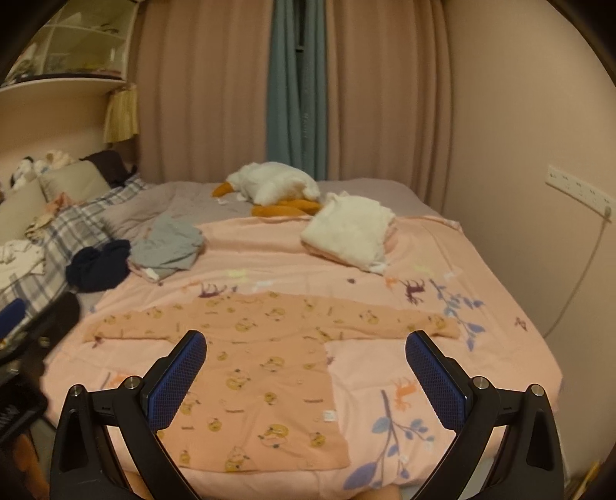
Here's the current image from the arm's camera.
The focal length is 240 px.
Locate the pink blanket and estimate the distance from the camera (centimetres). 372,367, 42 cm
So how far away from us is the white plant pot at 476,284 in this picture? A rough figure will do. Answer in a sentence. The camera can't see the white plant pot from here.
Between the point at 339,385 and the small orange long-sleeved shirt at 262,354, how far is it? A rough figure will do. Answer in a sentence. Measured point to point, the small orange long-sleeved shirt at 262,354 and the point at 339,385 are 17 cm apart.
